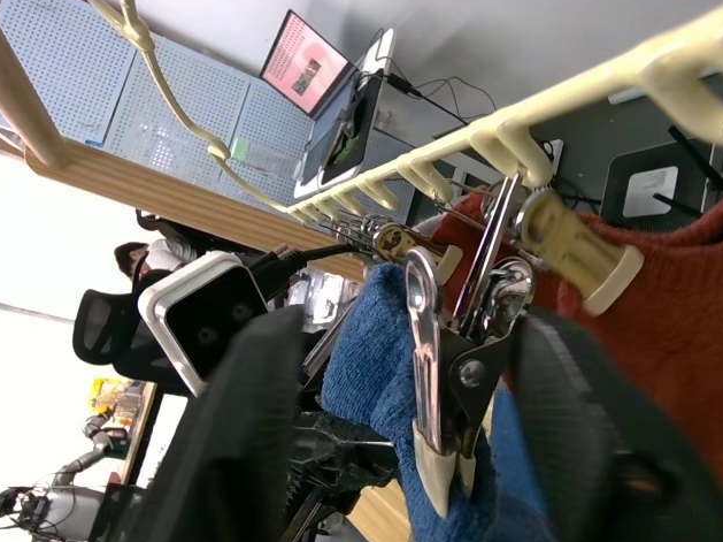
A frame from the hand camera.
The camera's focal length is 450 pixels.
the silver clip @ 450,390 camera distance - 9.2 centimeters
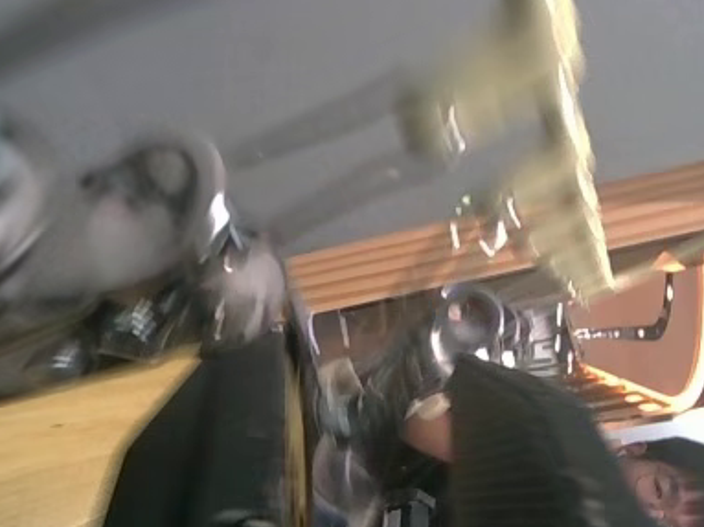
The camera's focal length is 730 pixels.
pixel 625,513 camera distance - 7.0 centimeters
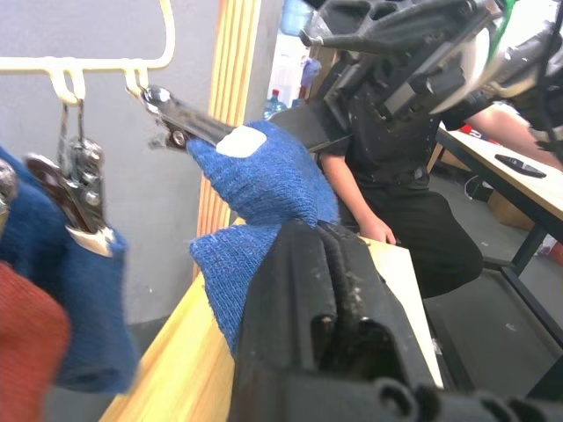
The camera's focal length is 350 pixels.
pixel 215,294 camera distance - 9.3 centimeters
